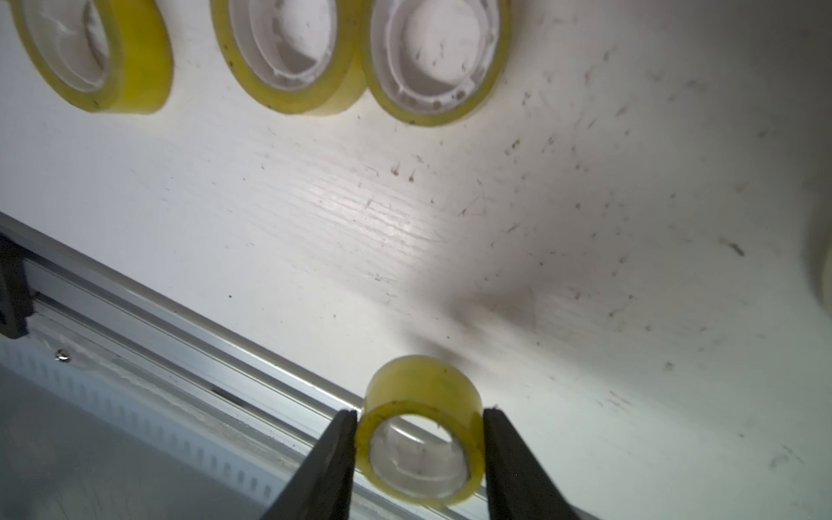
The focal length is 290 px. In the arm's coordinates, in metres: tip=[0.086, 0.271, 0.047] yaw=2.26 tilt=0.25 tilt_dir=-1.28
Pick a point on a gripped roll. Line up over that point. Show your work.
Gripped roll: pixel (421, 382)
Where the gripper would land: (438, 343)
Gap right in the image ~ 0.002 m
Gap up in the image ~ 0.018 m (measured in the arm's xy plane; from this camera angle, the point appears below the landing spot)
Image right, in the arm's axes = (cos(yaw), sin(yaw)) = (cos(2.26), sin(2.26)) = (-0.636, 0.772)
Image up, in the arm's axes = (-sin(yaw), cos(yaw)) = (-0.772, -0.636)
Move = gap right * image right + gap up * image up = 0.002 * (-0.636, 0.772) + 0.018 * (-0.772, -0.636) = (-0.015, -0.010) m
New position = tip + move = (0.086, 0.271) + (-0.015, -0.010) = (0.071, 0.261) m
Distance to move = sqrt((-0.015)**2 + (-0.010)**2) = 0.018 m
Lined up before the move (within 0.02 m)? 0.018 < 0.02, so yes
